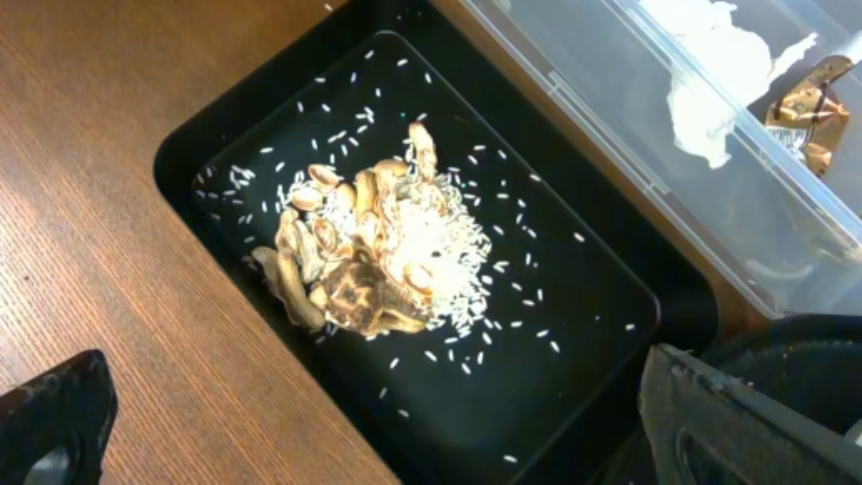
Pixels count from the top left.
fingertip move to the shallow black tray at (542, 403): Right: 9.1 cm, then down: 17.2 cm, then forward: 14.9 cm
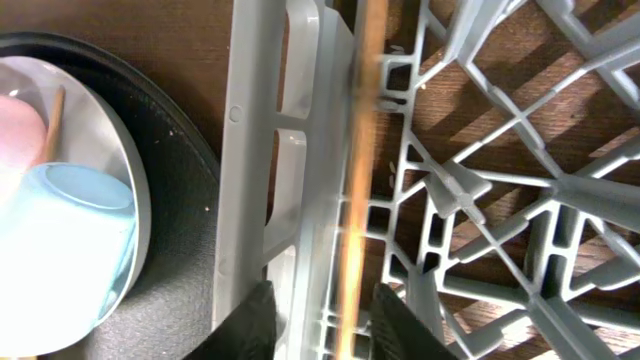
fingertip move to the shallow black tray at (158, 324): Left: 11.0 cm, then down: 11.2 cm, then forward: 8.8 cm
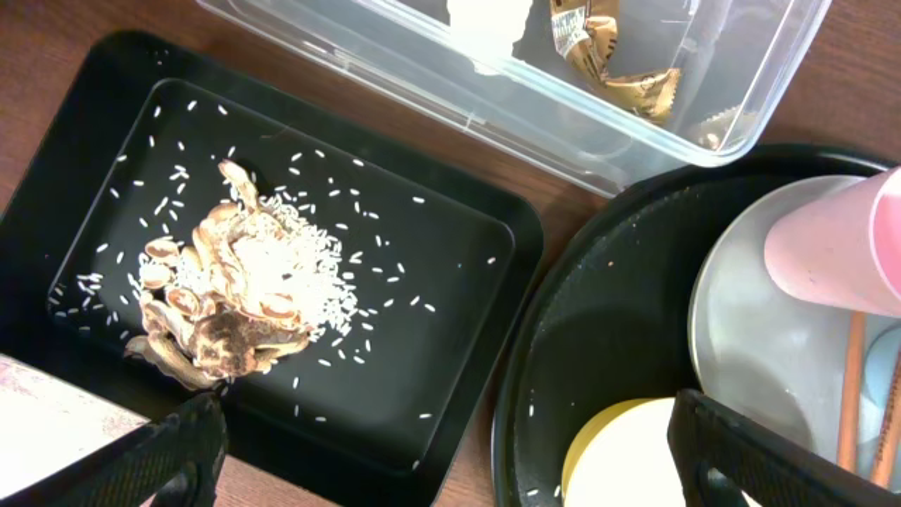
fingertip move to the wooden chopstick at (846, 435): Right: 24.2 cm, then down: 14.9 cm, then forward: 12.9 cm
